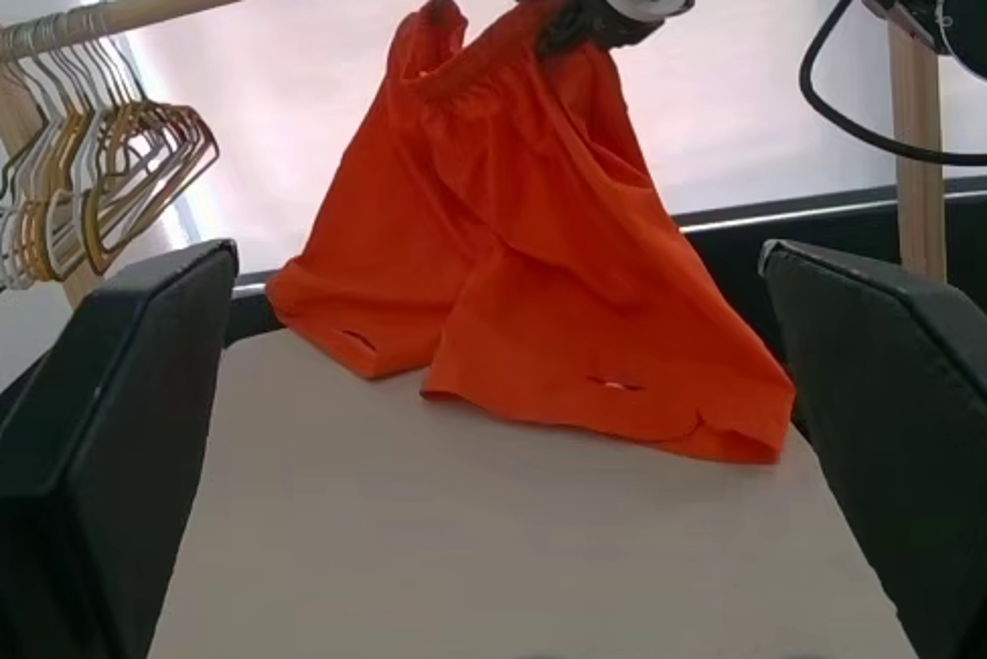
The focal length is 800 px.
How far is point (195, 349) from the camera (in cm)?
8.8
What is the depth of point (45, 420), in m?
0.065
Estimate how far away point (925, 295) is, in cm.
7.9
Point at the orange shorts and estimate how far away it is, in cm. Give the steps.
Location: (532, 213)
Endpoints: (511, 418), (610, 55)
Size in the image = sqrt((610 - 511)**2 + (418 - 55)**2) = 376 px
True size ~ 25.1 cm
Depth = focal length * true size / size in the image = 800 * 25.1 / 376 = 53.4 cm
